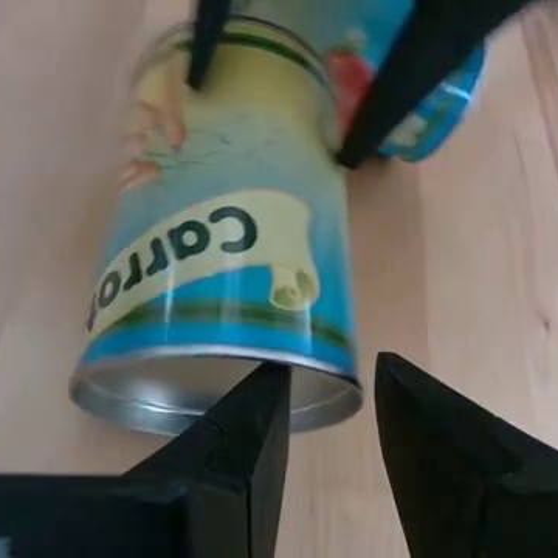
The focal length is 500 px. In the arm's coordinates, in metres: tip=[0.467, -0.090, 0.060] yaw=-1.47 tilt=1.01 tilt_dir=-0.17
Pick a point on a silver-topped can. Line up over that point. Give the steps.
Silver-topped can: pixel (222, 292)
Spot straight below the gripper: (329, 371)
Error right in the picture ≈ -0.028 m
Error up in the picture ≈ 0.007 m
Picture right, in the arm's axes = (cos(yaw), sin(yaw)) = (cos(-1.47), sin(-1.47)) = (0.101, -0.995)
Picture up, in the arm's axes = (-sin(yaw), cos(yaw)) = (0.995, 0.101)
Move = error right · picture right + error up · picture up = -0.028 · (0.101, -0.995) + 0.007 · (0.995, 0.101) = (0.004, 0.029) m
Target = tip + move = (0.467, -0.090) + (0.004, 0.029) = (0.471, -0.061) m
Length of the move = √(0.004² + 0.029²) = 0.029 m
Lined up before the move (within 0.02 m)? 0.029 ≥ 0.02, so no
